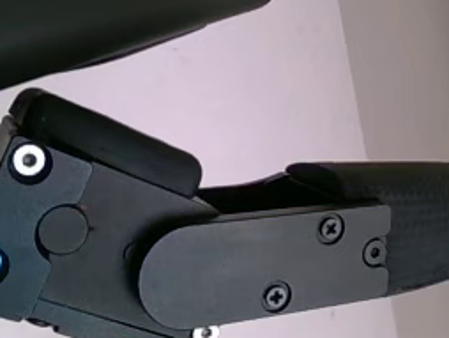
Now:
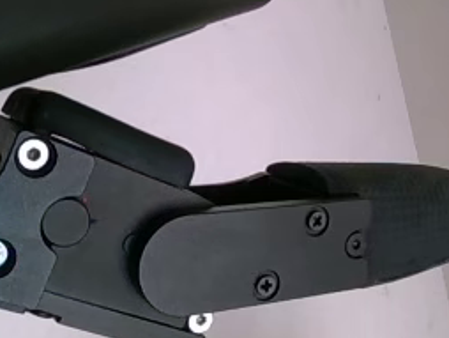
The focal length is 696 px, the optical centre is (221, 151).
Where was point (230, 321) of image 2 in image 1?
out of view
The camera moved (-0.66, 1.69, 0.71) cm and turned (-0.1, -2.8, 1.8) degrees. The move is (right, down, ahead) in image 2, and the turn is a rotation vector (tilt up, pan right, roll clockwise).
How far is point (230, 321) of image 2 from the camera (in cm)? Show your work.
Match in image 1: out of view, so can't triangulate
Estimated depth ≈ 31.2 cm
